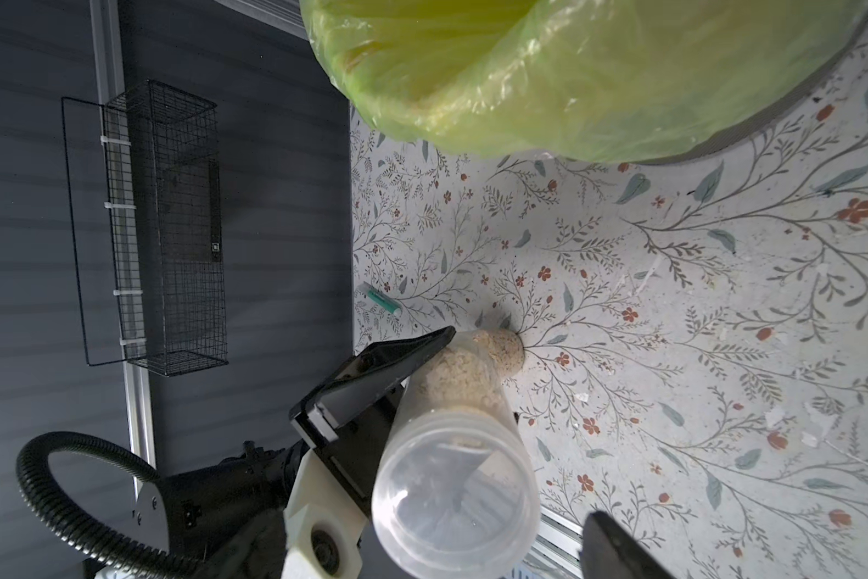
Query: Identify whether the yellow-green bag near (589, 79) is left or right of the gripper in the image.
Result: To center on the yellow-green bag, the arm must translate right.
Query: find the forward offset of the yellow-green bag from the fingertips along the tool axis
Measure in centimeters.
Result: Along the gripper's pointing direction, the yellow-green bag lies ahead of the fingertips by 7.4 cm.
